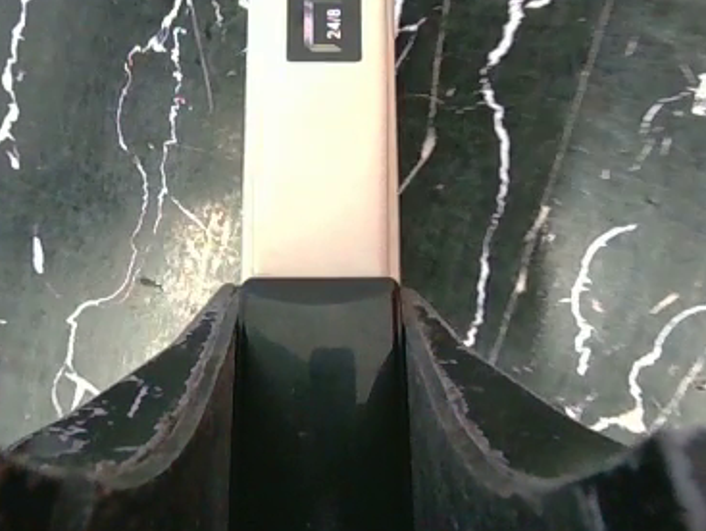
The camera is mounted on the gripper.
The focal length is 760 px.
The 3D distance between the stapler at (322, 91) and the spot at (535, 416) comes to 2.9 in.
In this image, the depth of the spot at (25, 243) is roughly 8.5 in.
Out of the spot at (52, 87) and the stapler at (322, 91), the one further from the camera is the spot at (52, 87).
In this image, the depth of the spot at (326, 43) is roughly 5.4 in.
